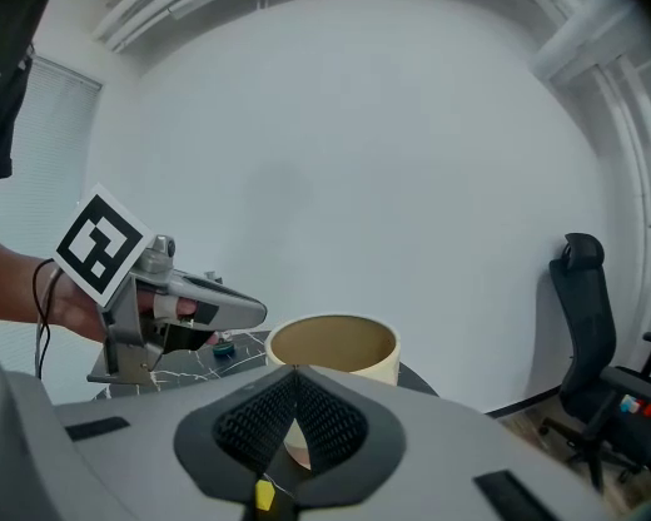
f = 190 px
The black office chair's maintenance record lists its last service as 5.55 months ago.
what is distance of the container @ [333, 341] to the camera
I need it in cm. 32.3cm.
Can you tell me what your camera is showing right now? A hand on the left holds a handheld device with a black-and-white marker beside a dark marbled table with a cream round container on it, with a black office chair against a white wall on the right and your gripper in the foreground.
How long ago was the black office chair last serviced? 5.55 months ago
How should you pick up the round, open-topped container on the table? Grip its rim gently and keep it upright.
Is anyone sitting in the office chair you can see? No, it's empty.
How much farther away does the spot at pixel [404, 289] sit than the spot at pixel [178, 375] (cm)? 34.6cm.
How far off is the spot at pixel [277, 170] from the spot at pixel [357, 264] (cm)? 49.7cm.
